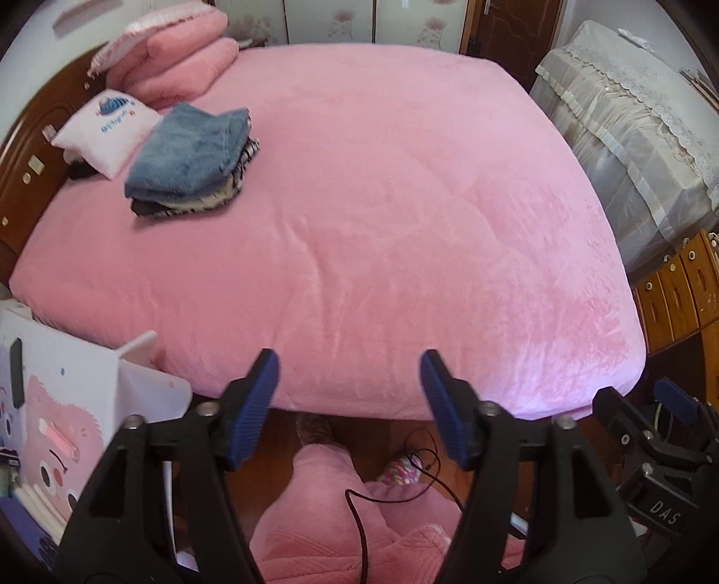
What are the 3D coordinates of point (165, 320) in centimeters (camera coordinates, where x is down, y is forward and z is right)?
(7.3, 49.0, -40.5)

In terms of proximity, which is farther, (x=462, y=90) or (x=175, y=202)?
(x=462, y=90)

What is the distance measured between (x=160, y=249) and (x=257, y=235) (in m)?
0.276

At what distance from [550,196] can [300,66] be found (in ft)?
4.320

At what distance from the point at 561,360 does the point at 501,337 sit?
163 mm

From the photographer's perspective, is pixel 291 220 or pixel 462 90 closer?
pixel 291 220

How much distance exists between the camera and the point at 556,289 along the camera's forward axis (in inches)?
20.47

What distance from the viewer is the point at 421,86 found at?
3.162ft

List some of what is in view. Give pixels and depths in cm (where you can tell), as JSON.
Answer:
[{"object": "small white printed cushion", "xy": [106, 129]}, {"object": "pink plush bed cover", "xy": [381, 233], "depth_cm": 58.1}]

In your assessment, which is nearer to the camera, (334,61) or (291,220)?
(291,220)

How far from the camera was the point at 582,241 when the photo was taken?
1.915 ft

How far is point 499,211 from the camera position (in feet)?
2.003

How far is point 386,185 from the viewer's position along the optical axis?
2.124 ft

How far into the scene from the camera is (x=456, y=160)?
0.708 meters

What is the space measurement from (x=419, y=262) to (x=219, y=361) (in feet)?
1.423

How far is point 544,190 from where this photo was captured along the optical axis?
66.2 centimetres

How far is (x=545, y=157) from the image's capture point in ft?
2.442

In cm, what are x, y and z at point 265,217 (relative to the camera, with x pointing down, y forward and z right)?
(-15.9, 60.8, -20.7)
